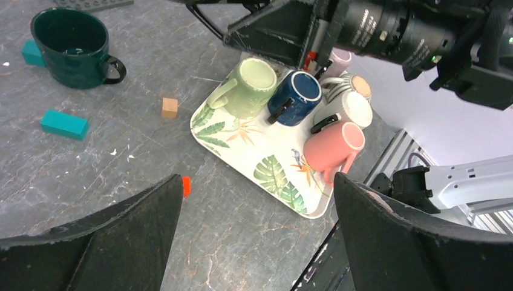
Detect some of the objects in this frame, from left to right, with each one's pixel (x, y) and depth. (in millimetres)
1. teal block: [31, 54]; 386 mm
2. teal block: [53, 122]; 359 mm
3. dark green mug: [73, 44]; 416 mm
4. wooden cube: [169, 106]; 444 mm
5. light green mug: [247, 90]; 454 mm
6. white leaf-print tray: [271, 157]; 514 mm
7. dark blue mug: [299, 93]; 493 mm
8. pink mug: [337, 145]; 481 mm
9. white mug: [349, 106]; 531 mm

